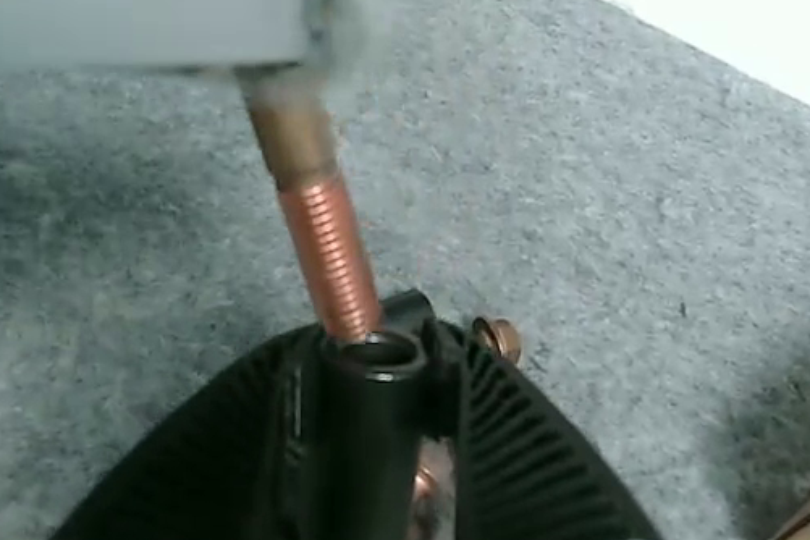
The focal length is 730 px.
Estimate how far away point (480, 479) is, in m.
0.089
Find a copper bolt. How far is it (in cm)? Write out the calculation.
Position in the image: (505, 338)
Edges: (475, 319), (521, 350)
Span in the image = sqrt((521 - 475)^2 + (350 - 319)^2) = 55 px
Real span: about 1.8 cm
Distance = focal length * real span / span in the image = 730 * 1.8 / 55 = 23.9 cm
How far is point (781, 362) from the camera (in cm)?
27.0
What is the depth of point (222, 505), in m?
0.081
